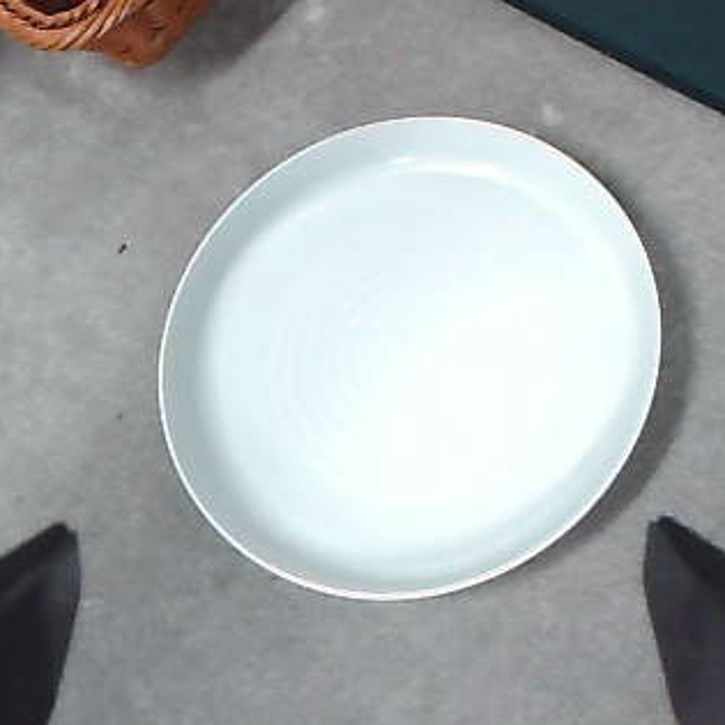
(1) Judging by the image, how wide do you think the round white plate seen at [413, 348] is?
(A) 10.8 cm (B) 18.3 cm
Solution: (B) 18.3 cm
(2) From the camera, how far is the round white plate seen at [413, 348]?
(A) 16.1 cm (B) 25.0 cm (C) 38.6 cm
Solution: (C) 38.6 cm
